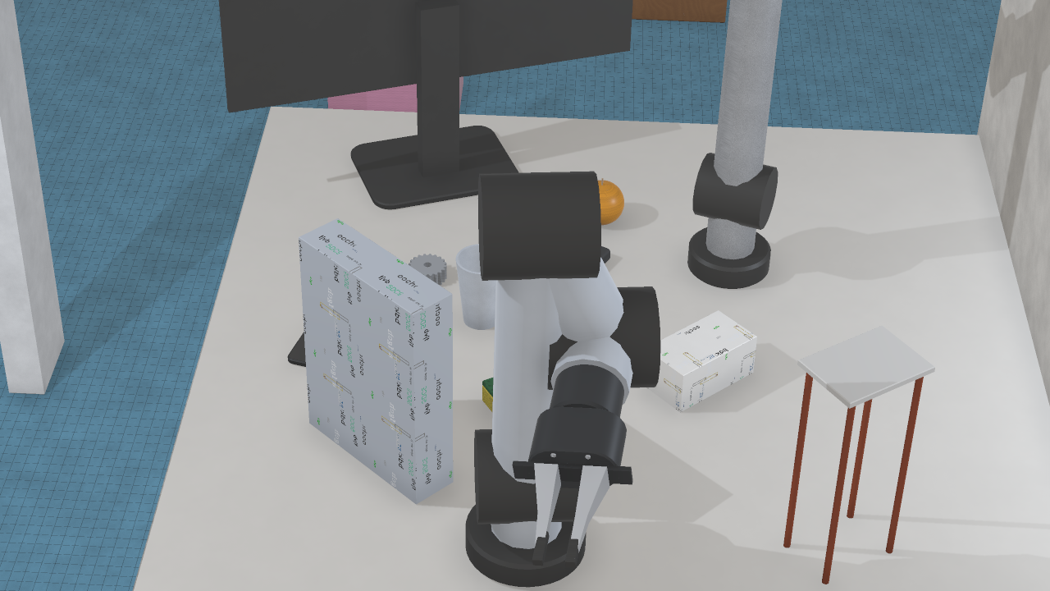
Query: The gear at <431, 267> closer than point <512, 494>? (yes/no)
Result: no
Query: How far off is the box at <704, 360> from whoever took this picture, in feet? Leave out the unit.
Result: 8
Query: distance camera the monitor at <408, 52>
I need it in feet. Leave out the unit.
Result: 9
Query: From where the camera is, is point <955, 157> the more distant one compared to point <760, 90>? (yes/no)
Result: yes
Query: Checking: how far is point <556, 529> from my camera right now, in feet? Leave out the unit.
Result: 7
